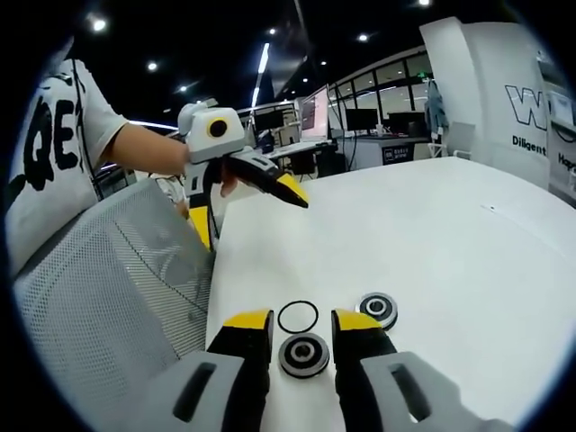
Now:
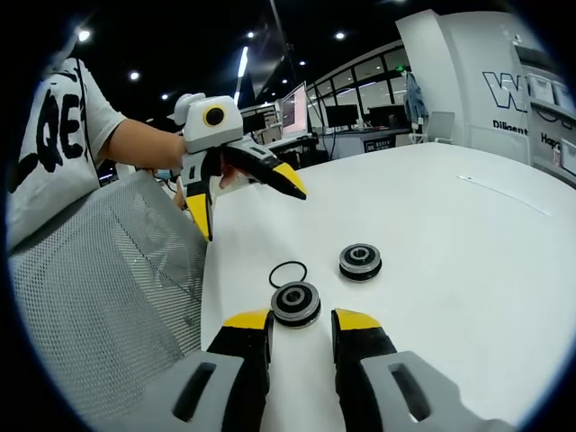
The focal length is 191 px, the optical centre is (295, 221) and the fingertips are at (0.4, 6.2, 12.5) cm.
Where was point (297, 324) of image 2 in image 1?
[305, 377]
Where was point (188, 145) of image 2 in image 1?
[191, 155]
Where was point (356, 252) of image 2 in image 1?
[373, 305]
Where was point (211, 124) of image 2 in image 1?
[215, 136]
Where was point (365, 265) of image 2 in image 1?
[382, 320]
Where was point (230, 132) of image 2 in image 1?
[232, 143]
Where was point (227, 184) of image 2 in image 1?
[228, 193]
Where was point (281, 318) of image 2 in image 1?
[290, 372]
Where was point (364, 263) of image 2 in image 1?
[380, 319]
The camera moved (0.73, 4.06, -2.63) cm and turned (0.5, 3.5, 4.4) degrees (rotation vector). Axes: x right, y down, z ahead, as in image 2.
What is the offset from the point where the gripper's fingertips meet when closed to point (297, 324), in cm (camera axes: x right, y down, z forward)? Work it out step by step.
Same point in image 1: (305, 377)
Lens distortion: too large to triangulate
Depth by eye ≈ 13.8 cm
Right of the camera ≈ 0.2 cm
Down from the camera ≈ 8.3 cm
Offset = (right, down, depth) − fingertips = (0.2, 8.3, 13.8) − (0.4, 6.2, 12.5) = (-0.2, 2.1, 1.3) cm
If I closed now, would that point be between the fingertips? no
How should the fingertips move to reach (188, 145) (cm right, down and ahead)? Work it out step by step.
Same point in image 1: (191, 155)
Lens distortion: too large to triangulate
Depth by eye ≈ 19.1 cm
Right of the camera ≈ -12.9 cm
Down from the camera ≈ -9.2 cm
Offset = (right, down, depth) − fingertips = (-12.9, -9.2, 19.1) − (0.4, 6.2, 12.5) = (-13.3, -15.4, 6.6) cm
If I closed now, would that point be between the fingertips? no
